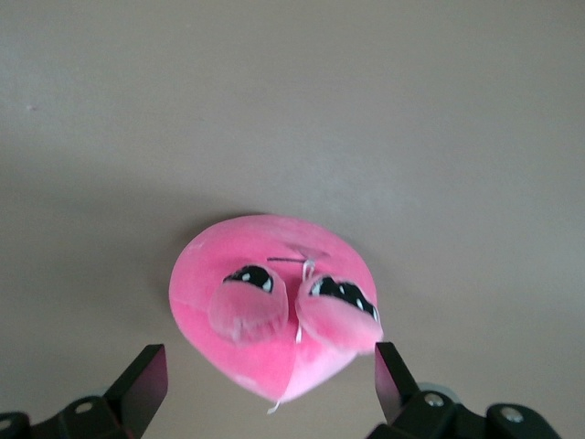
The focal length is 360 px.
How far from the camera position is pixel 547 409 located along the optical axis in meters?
0.434

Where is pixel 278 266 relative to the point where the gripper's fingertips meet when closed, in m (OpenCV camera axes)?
(-0.001, -0.028, 0.083)

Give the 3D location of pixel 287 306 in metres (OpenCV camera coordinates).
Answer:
(-0.004, 0.052, 0.216)

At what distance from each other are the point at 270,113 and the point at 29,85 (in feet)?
0.774

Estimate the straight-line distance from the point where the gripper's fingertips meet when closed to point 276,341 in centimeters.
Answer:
7.3

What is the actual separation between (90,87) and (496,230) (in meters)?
0.462

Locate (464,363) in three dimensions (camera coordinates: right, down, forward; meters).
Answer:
(0.202, 0.169, 0.417)

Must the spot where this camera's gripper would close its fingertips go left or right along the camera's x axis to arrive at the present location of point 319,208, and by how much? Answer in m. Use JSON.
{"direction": "right", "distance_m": 0.037}

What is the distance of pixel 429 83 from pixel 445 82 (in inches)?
0.74

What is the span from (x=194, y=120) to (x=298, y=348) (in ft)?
0.816

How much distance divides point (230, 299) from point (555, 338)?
0.429m

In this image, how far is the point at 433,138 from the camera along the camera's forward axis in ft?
1.268

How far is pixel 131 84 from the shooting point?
35.1 cm

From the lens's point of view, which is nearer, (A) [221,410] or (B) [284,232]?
(B) [284,232]

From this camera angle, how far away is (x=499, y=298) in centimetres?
41.3

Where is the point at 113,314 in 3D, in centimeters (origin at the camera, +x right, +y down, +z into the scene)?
(-19.2, 9.9, 37.2)

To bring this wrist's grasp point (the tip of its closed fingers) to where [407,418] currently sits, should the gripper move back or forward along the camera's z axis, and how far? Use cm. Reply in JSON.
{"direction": "back", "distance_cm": 6.8}

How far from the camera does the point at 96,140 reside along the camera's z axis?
353 mm

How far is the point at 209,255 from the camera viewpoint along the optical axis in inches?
10.39

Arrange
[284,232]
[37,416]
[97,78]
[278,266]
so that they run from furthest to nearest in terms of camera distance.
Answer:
1. [37,416]
2. [97,78]
3. [284,232]
4. [278,266]

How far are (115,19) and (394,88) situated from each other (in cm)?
29.0

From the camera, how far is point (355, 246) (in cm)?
39.0

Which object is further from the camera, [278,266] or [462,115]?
[462,115]

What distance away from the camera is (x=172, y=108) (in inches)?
14.07

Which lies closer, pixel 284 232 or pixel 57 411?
pixel 284 232

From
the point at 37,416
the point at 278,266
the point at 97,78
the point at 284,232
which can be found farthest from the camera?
the point at 37,416

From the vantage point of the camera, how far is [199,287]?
25.9cm
